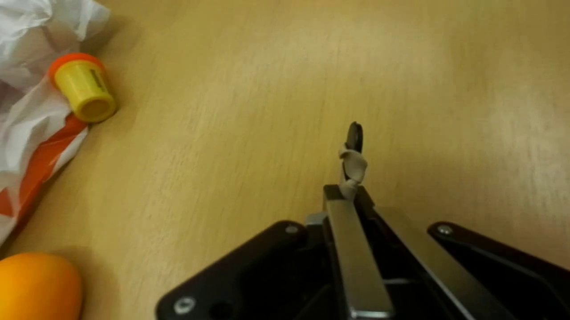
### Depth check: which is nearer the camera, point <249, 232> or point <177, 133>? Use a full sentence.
The nearer to the camera, of point <249, 232> and point <177, 133>, is point <249, 232>.

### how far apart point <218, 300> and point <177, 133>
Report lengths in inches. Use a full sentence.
As the crow flies, point <218, 300> to point <177, 133> is 9.9 in.

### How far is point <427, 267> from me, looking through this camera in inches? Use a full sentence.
Point <427, 267> is at a depth of 3.6 in.

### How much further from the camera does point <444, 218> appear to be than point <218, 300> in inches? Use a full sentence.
Relative to the camera, point <444, 218> is deeper than point <218, 300> by 5.5 in.

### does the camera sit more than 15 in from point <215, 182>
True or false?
False

